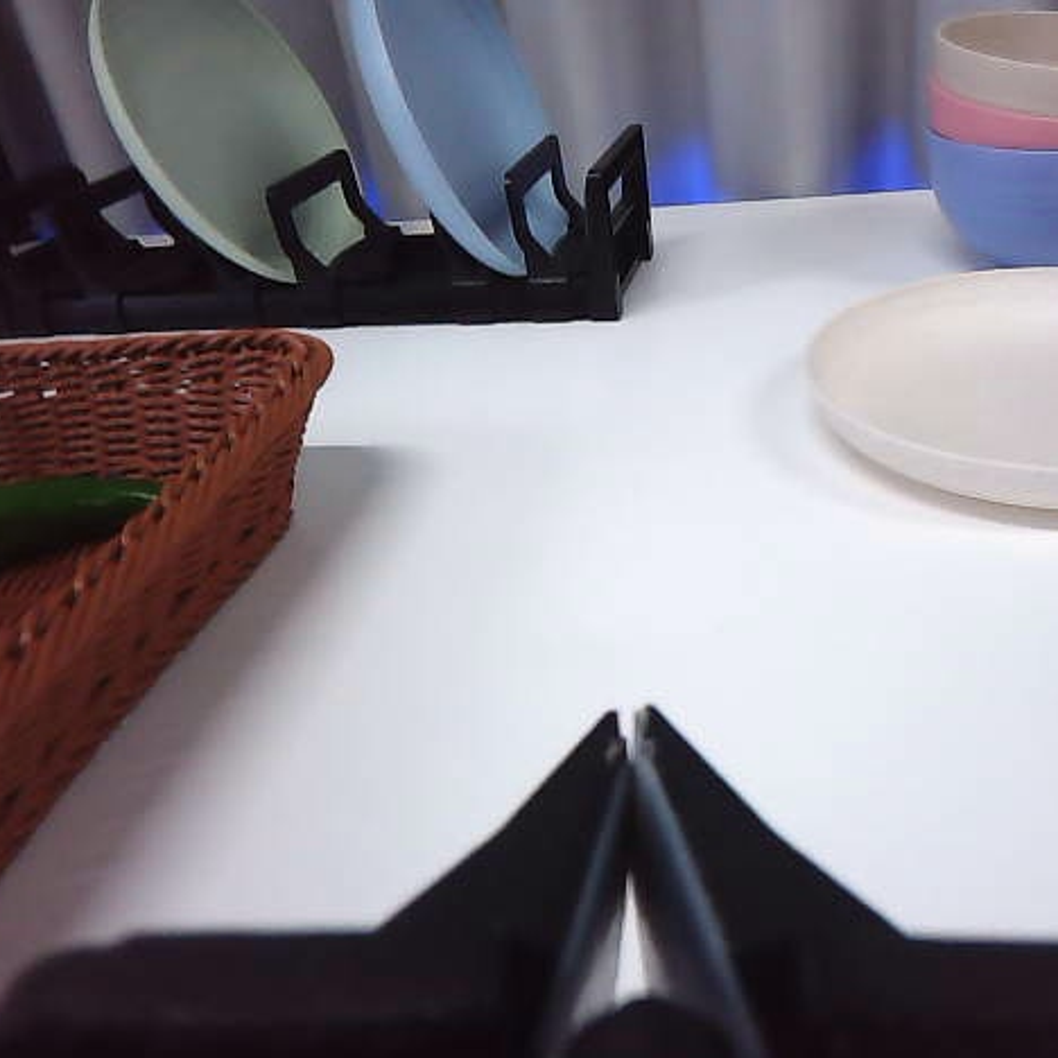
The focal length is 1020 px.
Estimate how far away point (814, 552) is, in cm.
36.0
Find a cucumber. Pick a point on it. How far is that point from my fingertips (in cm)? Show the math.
Where the fingertips would meet: at (641, 784), depth: about 12.3 cm
Cucumber: at (5, 532), depth: about 35.8 cm
Ahead = object depth - fingertip depth = 35.8 - 12.3 = 23.5 cm
Right of the fingertips: about -22.0 cm
Down from the fingertips: about -3.2 cm
Straight-line distance = sqrt(ahead^2 + right^2 + down^2) = sqrt(23.5^2 + (-22.0)^2 + (-3.2)^2) = 32.3 cm
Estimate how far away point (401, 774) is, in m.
0.288
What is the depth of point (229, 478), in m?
0.326
